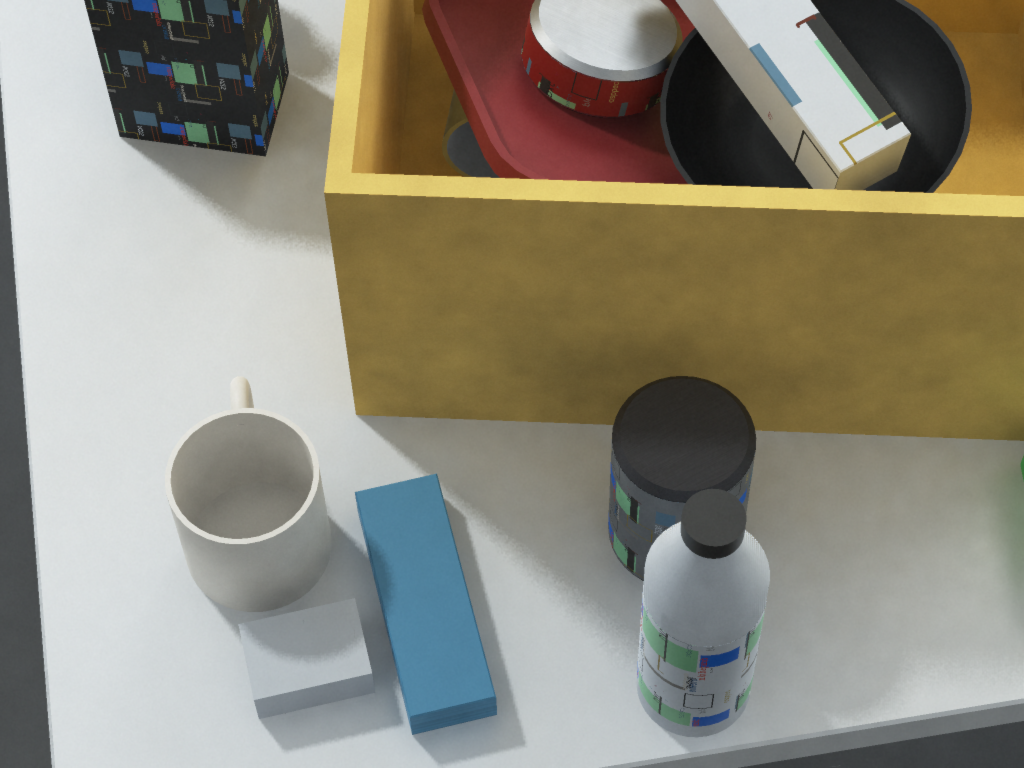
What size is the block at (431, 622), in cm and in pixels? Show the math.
Physical size ≈ 13.9 cm
Edge pixels: (397, 482), (456, 724)
Size in pixels = √((456 − 397)² + (724 − 482)²) = 249 px
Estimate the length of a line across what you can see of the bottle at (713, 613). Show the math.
Physical size ≈ 5.9 cm
Edge pixels: (642, 607), (762, 618)
Size in pixels = √((762 − 642)² + (618 − 607)²) = 121 px
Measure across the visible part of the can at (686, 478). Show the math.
Physical size ≈ 7.2 cm
Edge pixels: (610, 476), (750, 481)
Size in pixels = √((750 − 610)² + (481 − 476)²) = 140 px
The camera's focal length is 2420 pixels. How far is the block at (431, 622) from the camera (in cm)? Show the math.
Depth = focal length × physical size / size in pixels = 2420 × 13.9 / 249 = 135.1 cm
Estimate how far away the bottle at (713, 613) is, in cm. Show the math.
Depth = focal length × physical size / size in pixels = 2420 × 5.9 / 121 = 118.0 cm
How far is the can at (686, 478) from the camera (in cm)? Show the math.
Depth = focal length × physical size / size in pixels = 2420 × 7.2 / 140 = 124.5 cm
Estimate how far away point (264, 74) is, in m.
1.43
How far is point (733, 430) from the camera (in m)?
1.24
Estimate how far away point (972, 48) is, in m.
1.50
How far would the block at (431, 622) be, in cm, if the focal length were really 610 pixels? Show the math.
Depth = focal length × physical size / size in pixels = 610 × 13.9 / 249 = 34.1 cm
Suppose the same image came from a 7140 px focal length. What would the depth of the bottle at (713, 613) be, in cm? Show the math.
Depth = focal length × physical size / size in pixels = 7140 × 5.9 / 121 = 348.1 cm
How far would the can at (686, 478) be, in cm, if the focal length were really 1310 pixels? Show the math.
Depth = focal length × physical size / size in pixels = 1310 × 7.2 / 140 = 67.4 cm
